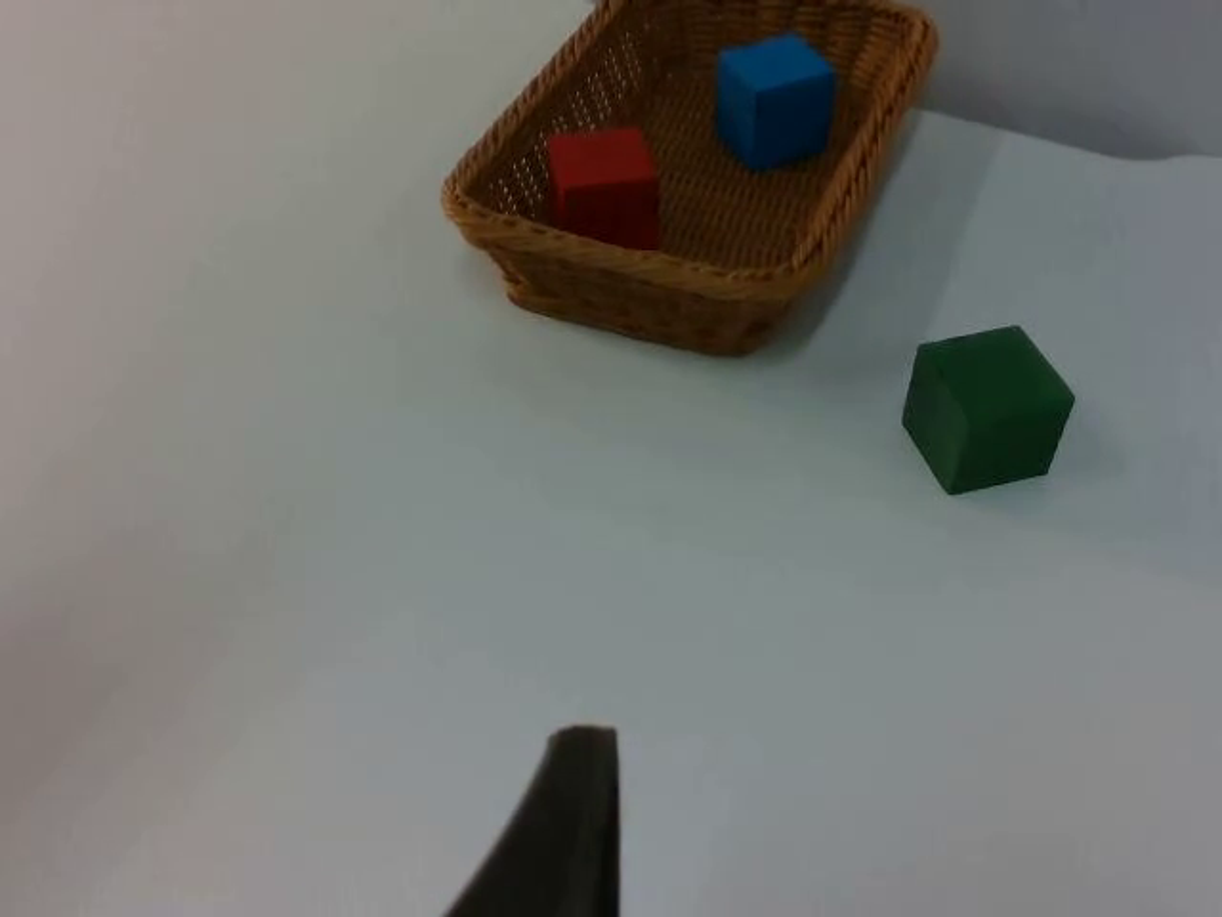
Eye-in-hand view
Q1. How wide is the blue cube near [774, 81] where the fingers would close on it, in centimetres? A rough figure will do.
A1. around 7cm

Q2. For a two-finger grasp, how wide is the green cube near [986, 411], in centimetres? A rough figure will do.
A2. around 7cm

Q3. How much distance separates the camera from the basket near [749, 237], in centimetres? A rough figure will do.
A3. around 63cm

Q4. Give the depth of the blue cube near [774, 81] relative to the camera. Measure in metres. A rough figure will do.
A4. around 0.64m

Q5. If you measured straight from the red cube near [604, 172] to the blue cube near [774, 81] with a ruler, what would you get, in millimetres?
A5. around 125mm

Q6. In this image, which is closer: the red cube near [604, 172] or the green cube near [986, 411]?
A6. the green cube

